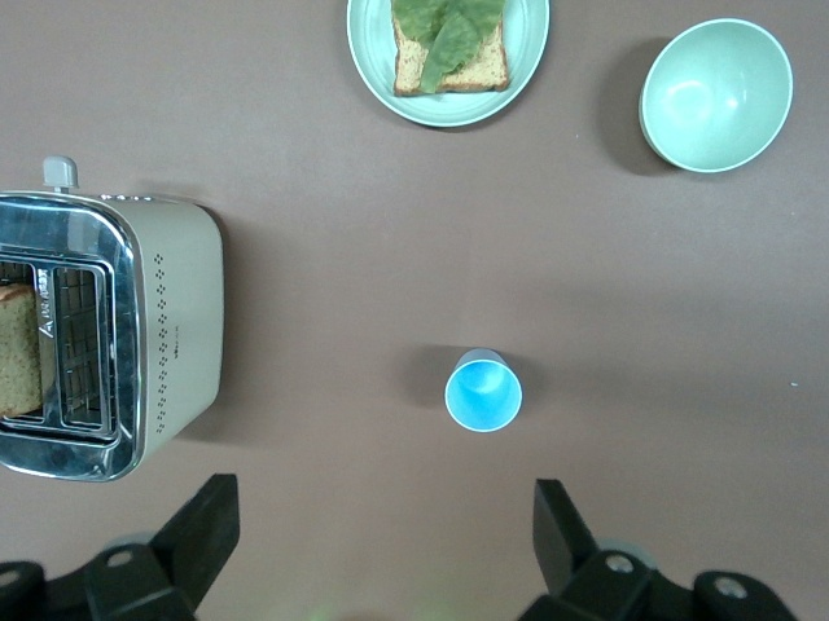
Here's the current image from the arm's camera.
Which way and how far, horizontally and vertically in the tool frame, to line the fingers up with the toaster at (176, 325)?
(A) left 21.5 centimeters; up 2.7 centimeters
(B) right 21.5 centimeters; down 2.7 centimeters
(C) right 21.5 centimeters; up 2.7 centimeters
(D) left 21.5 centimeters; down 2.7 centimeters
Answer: (A) left 21.5 centimeters; up 2.7 centimeters
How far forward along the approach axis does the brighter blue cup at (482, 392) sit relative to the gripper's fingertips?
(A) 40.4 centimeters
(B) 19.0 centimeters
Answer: (A) 40.4 centimeters
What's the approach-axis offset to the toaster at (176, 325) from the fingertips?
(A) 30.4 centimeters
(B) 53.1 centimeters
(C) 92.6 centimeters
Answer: (A) 30.4 centimeters
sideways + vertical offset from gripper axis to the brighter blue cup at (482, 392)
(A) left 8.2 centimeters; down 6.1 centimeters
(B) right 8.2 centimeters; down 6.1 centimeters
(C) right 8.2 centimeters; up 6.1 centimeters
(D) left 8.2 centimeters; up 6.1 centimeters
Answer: (B) right 8.2 centimeters; down 6.1 centimeters
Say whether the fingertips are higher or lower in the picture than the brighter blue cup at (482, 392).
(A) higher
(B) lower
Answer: (B) lower
